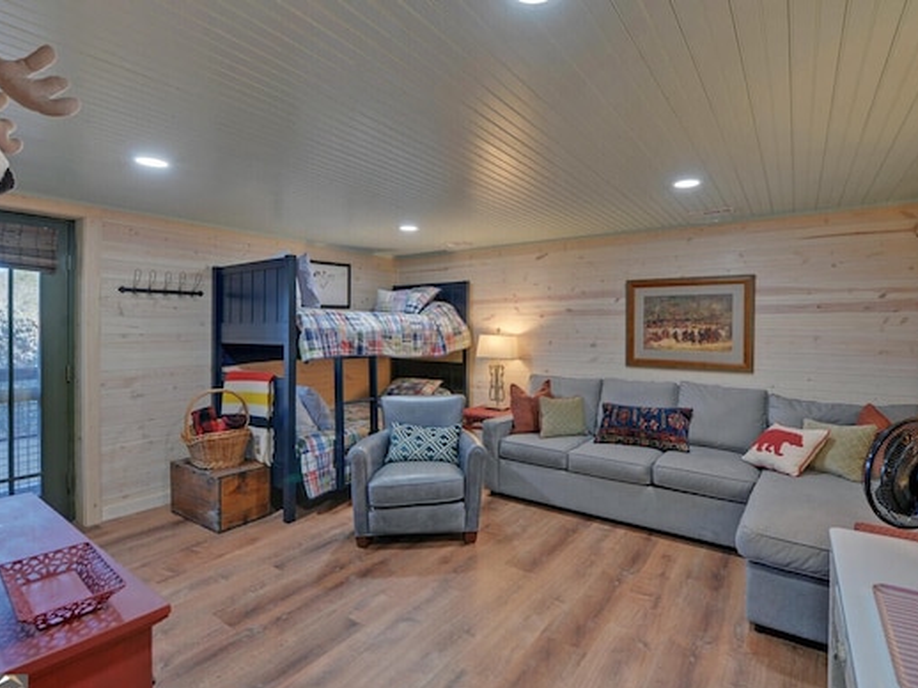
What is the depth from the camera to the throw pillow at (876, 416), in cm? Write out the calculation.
Edges: (859, 412), (891, 423)
Real size across the line of sight ≈ 21.9 cm
Size in the image = √((891 - 859)² + (423 - 412)²) = 34 px
Focal length ≈ 500 px
Depth = focal length × real size / size in the image = 500 × 21.9 / 34 = 322.1 cm
